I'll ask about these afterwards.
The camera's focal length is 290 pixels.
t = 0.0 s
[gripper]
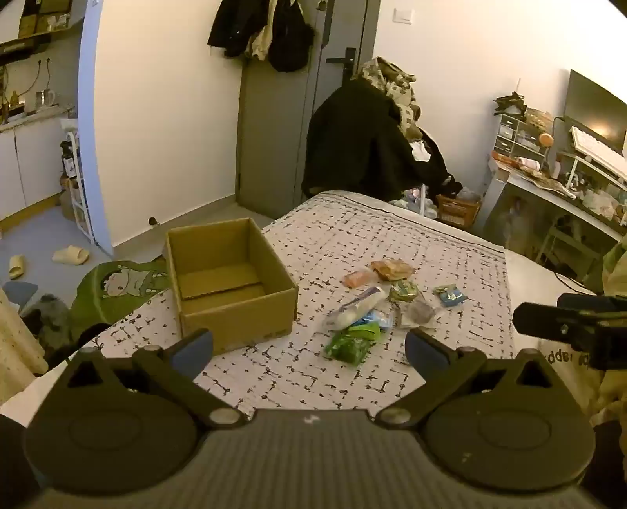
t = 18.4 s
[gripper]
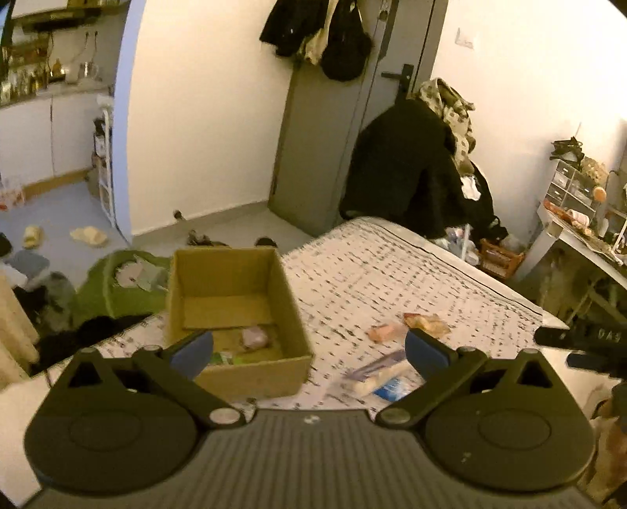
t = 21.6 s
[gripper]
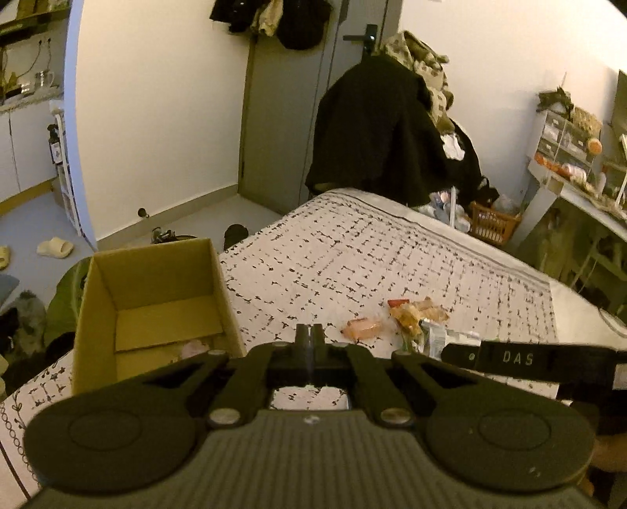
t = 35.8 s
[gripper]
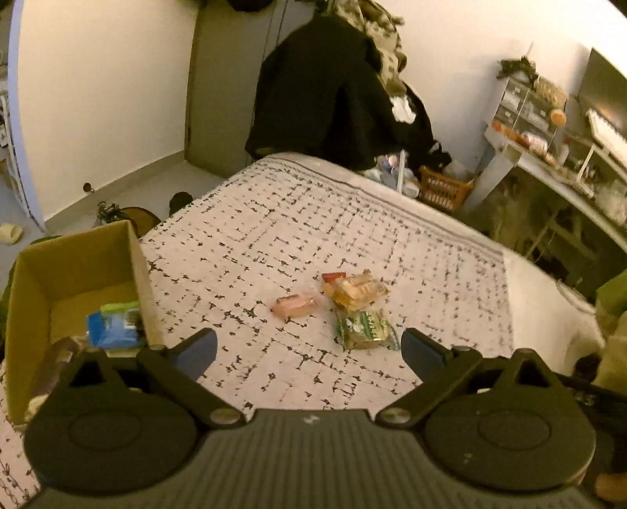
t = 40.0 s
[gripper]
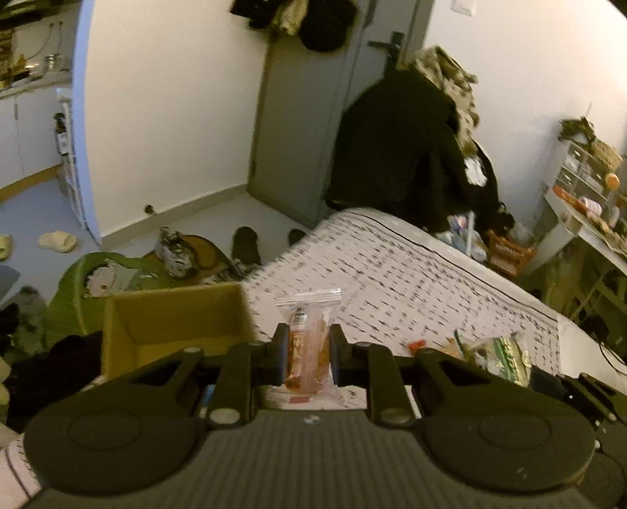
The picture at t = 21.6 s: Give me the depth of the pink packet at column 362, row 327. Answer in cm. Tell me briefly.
I'd say 36.4 centimeters.
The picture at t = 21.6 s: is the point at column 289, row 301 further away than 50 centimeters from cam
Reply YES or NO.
NO
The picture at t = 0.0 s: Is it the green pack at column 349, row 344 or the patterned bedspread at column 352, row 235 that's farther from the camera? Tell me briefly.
It would be the patterned bedspread.
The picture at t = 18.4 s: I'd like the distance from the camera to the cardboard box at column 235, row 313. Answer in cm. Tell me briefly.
43.9 centimeters.
